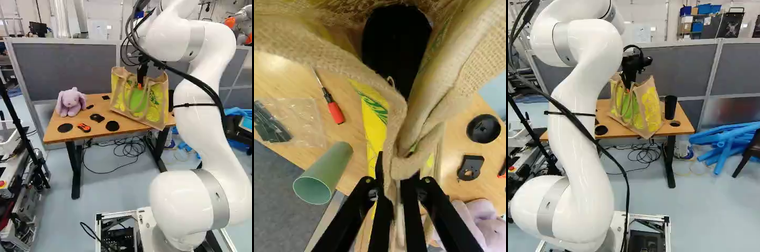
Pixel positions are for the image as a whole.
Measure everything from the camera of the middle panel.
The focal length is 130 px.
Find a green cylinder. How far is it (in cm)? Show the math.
Position in the image: (330, 168)
Edge pixels: (315, 162), (336, 184)
Span in the image = sqrt((336 - 315)^2 + (184 - 162)^2) = 30 px
Actual span ≈ 7.8 cm
Depth = focal length * actual span / span in the image = 130 * 7.8 / 30 = 33.8 cm
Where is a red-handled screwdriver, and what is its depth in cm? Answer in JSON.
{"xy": [335, 110], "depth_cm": 38.0}
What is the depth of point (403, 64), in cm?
31.1
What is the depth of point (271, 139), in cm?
44.7
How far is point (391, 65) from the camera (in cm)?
31.5
